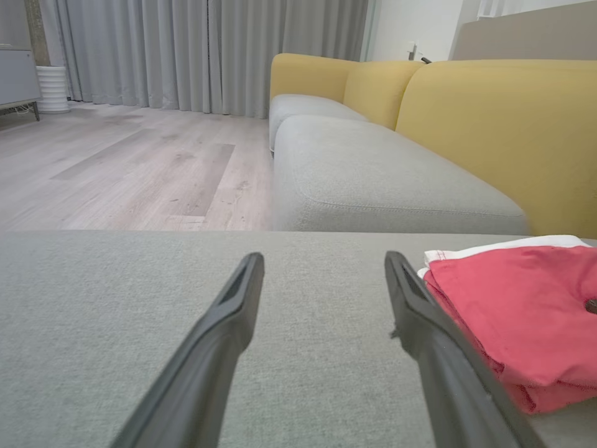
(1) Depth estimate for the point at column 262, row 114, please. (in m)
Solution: Maybe 3.467 m.
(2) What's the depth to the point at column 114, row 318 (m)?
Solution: 0.223 m from the camera.
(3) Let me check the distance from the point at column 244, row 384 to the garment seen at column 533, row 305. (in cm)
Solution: They're about 20.8 cm apart.
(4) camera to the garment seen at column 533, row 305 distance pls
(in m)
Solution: About 0.203 m.
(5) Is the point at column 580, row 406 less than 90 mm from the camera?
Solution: Nope.
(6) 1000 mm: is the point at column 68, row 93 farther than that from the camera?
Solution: Yep.
